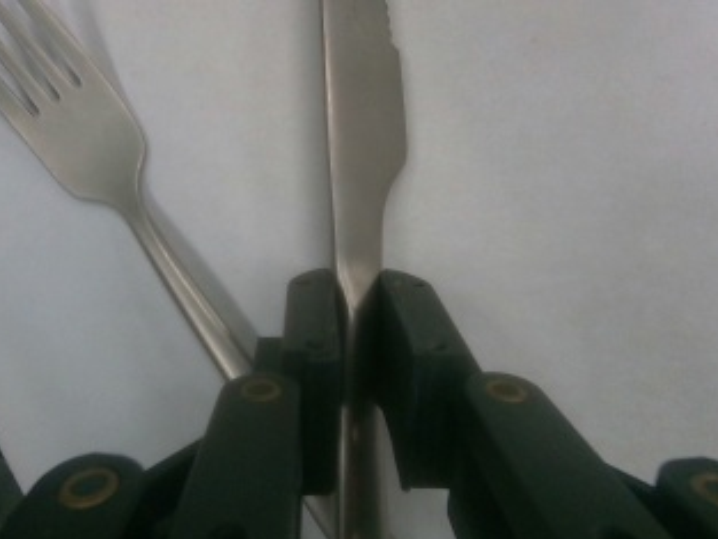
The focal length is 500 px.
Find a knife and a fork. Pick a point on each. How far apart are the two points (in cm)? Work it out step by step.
Knife: pixel (363, 81), depth ≈ 9.7 cm
Fork: pixel (67, 111), depth ≈ 11.4 cm
Gap in the image plane ≈ 6.6 cm
Depth gap = 11.4 - 9.7 = 1.7 cm
Distance = √(gap in the image plane² + depth gap²) = √(6.6² + 1.7²) = 6.8 cm
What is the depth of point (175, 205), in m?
0.116
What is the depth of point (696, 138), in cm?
11.2
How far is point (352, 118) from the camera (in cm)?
9.7
